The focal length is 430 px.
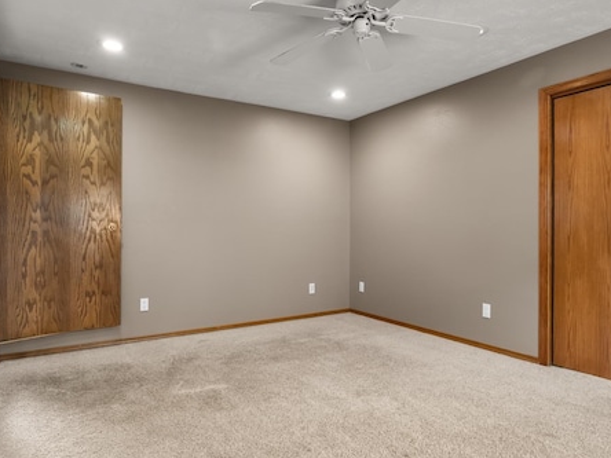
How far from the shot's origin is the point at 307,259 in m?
4.93

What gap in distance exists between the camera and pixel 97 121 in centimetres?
363

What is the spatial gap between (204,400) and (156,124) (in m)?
2.62

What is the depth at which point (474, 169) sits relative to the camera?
12.4ft

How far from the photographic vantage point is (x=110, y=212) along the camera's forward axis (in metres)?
3.69

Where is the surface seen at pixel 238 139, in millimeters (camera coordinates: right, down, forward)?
(-697, -925, 4483)

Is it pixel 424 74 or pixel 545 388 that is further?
pixel 424 74

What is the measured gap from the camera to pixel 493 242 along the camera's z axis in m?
3.62

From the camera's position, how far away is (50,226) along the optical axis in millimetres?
3413

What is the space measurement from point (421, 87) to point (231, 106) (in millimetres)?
1884

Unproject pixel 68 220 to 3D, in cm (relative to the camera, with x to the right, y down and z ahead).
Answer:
(-195, -6, 349)

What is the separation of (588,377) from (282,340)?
7.83ft

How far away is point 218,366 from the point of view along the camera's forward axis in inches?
125

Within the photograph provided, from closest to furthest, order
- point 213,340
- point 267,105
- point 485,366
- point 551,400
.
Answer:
point 551,400
point 485,366
point 213,340
point 267,105

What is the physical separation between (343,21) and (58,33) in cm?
194

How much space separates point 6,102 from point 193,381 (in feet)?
8.33

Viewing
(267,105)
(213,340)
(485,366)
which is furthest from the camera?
(267,105)

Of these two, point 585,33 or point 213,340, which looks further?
point 213,340

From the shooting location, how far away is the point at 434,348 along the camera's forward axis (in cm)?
363

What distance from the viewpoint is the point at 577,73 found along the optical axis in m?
3.09

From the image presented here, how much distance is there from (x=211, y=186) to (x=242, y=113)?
86 cm

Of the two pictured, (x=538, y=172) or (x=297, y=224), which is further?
(x=297, y=224)

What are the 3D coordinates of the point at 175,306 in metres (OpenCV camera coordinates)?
(-1.25, 0.75, 4.07)
